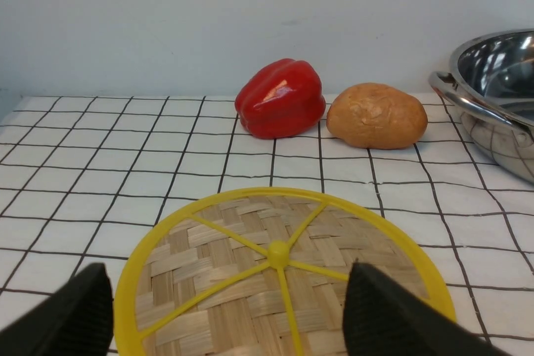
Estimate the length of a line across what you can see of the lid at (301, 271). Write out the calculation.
Real size ≈ 21.5 cm
Endpoints: (122, 271), (438, 271)
Apparent size = 438 - 122 = 316 px
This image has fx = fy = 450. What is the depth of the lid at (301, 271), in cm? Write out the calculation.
Depth = focal length * real size / apparent size = 450 * 21.5 / 316 = 30.6 cm
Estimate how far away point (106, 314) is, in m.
0.11
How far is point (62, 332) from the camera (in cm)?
8.5
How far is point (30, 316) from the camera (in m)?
0.09
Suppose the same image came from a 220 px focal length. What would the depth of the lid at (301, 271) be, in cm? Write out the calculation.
Depth = focal length * real size / apparent size = 220 * 21.5 / 316 = 15.0 cm
